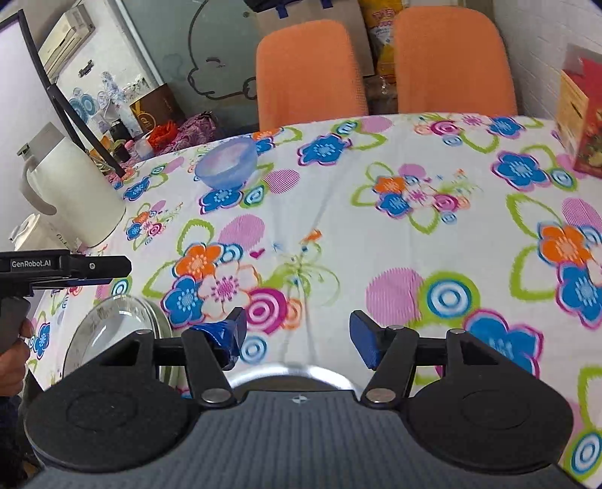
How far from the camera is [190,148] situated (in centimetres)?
57.6

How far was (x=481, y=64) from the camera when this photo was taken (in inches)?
22.08

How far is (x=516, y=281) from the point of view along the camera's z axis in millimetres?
193

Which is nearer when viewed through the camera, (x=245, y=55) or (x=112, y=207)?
(x=112, y=207)

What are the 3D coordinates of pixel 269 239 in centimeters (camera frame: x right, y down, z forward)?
(-3.5, -0.8, 31.5)

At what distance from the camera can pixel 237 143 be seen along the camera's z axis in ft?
1.376

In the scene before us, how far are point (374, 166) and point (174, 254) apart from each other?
288mm

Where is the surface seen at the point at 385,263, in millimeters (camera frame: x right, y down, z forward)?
(77, 16, 251)

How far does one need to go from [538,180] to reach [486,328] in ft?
0.704

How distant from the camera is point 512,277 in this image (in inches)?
7.75

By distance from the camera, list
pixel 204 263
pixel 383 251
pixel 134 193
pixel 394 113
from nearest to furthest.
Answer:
pixel 383 251, pixel 204 263, pixel 134 193, pixel 394 113

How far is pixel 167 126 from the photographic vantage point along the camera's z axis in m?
1.379

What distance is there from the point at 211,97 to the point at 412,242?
1646mm

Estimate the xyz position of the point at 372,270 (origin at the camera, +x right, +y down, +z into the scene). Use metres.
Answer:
(0.064, 0.022, 0.251)

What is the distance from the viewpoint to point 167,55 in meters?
1.261

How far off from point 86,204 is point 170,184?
6.84 inches

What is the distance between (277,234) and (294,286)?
0.245ft

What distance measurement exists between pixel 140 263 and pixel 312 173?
280mm

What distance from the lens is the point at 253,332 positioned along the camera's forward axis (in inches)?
9.68

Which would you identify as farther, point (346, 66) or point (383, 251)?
point (346, 66)

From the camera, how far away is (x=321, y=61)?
28.07 inches

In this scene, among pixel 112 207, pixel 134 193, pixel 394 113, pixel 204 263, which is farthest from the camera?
pixel 394 113

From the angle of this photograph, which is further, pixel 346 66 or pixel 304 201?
pixel 346 66
